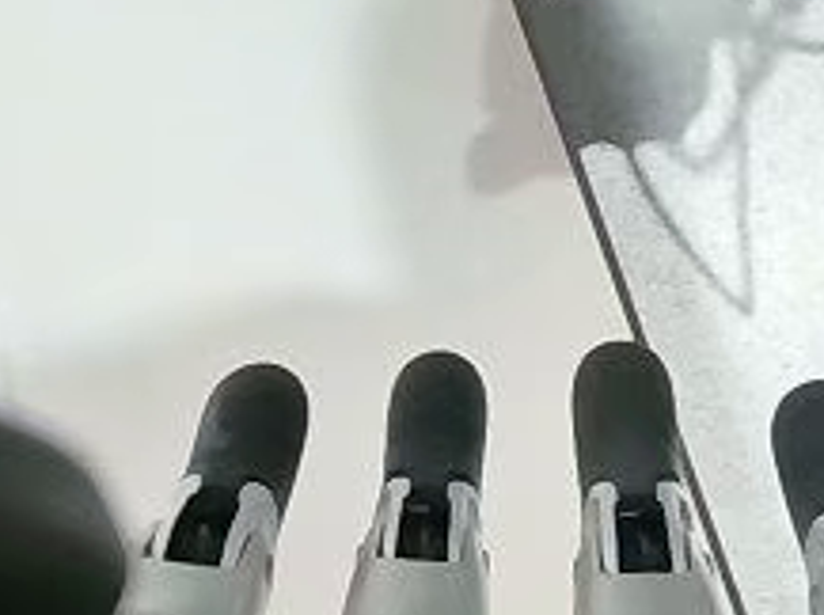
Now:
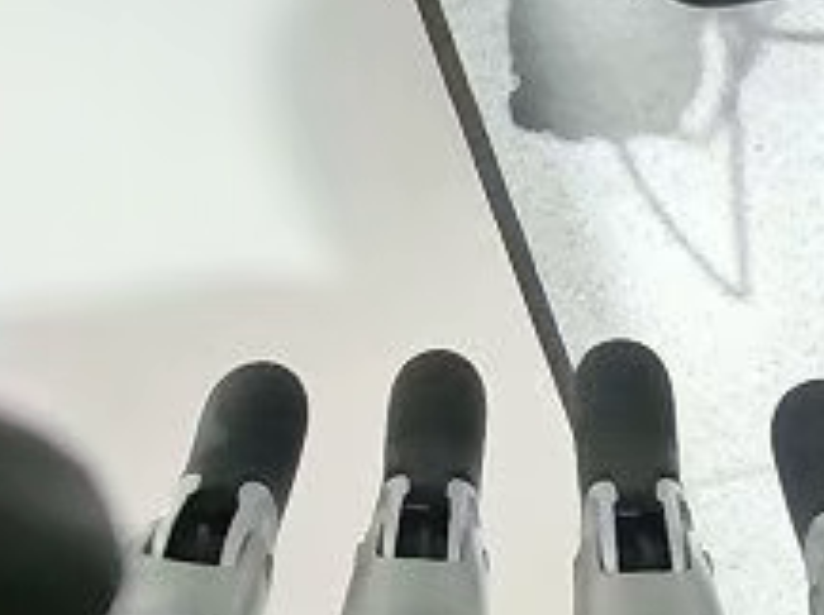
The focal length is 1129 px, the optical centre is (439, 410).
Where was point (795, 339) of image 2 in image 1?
out of view
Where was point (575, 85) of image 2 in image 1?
[662, 66]
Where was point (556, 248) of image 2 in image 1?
[639, 238]
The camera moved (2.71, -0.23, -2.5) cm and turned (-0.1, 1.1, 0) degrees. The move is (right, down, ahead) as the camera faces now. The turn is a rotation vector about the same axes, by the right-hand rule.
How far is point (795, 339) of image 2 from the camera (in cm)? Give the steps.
In image 1: out of view, so can't triangulate
Depth by eye ≈ 55.7 cm
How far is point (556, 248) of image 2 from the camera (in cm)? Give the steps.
In image 1: (639, 238)
Lens distortion: small
Without the rotation = (639, 238) rotated by (0.1, -1.1, 0) degrees = (617, 237)
Shift in x = 617 - 556 = 61 px
Pixels from centre = 617 - 439 = 178 px
Depth = (focal length · move right - pixels from centre · move ahead) / shift = (1129 · 2.71 - 178 · (-2.5)) / 61 = (3059.59 - (-445)) / 61 = 3504.59 / 61 = 57.5 cm
